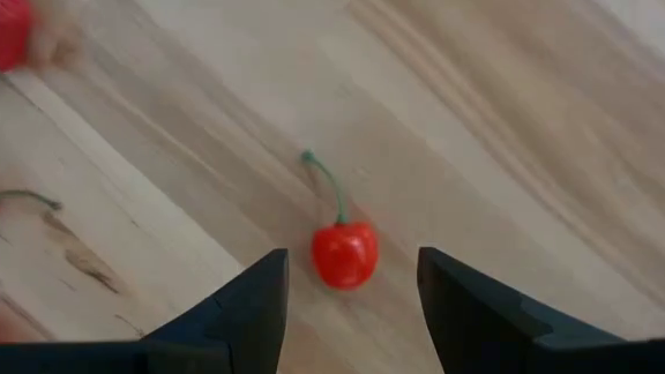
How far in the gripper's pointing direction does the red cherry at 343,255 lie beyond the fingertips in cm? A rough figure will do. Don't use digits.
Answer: two centimetres
